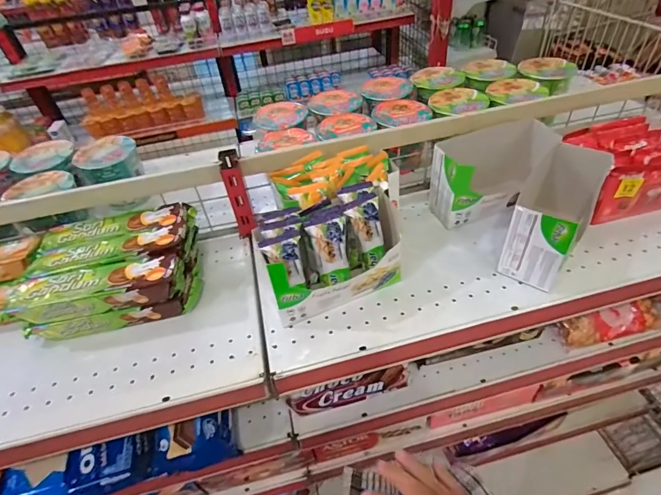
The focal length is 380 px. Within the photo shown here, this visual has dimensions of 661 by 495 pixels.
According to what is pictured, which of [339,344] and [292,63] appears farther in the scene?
[292,63]

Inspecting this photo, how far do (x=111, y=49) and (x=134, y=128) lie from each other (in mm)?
356

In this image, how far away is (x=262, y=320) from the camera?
525 mm

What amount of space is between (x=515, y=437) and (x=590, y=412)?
23.2 centimetres

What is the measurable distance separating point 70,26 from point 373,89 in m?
1.68

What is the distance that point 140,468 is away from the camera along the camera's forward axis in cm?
55.2

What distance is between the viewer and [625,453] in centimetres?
118.9

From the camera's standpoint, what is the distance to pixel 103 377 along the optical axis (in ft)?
1.58

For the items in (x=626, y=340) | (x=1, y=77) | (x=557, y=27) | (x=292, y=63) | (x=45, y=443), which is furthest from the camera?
(x=292, y=63)

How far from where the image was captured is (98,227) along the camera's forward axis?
0.59 m

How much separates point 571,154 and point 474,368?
375mm

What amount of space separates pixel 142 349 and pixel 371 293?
1.047ft

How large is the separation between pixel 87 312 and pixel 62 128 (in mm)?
1495

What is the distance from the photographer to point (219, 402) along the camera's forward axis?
1.528 feet

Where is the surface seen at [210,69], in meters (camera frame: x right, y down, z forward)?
(-0.595, -0.884, 1.881)

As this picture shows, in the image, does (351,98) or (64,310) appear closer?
(64,310)

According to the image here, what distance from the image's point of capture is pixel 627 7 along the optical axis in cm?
104.9

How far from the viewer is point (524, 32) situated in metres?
1.05

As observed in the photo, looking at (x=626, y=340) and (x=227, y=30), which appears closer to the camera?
(x=626, y=340)

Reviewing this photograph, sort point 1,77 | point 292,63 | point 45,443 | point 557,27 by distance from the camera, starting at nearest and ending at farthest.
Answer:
point 45,443, point 557,27, point 1,77, point 292,63

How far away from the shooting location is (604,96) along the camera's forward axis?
0.65 metres

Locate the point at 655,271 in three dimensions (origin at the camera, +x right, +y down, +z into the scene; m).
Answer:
(0.448, 0.033, 0.521)

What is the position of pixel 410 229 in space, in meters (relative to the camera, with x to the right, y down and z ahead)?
(0.136, -0.031, 0.644)
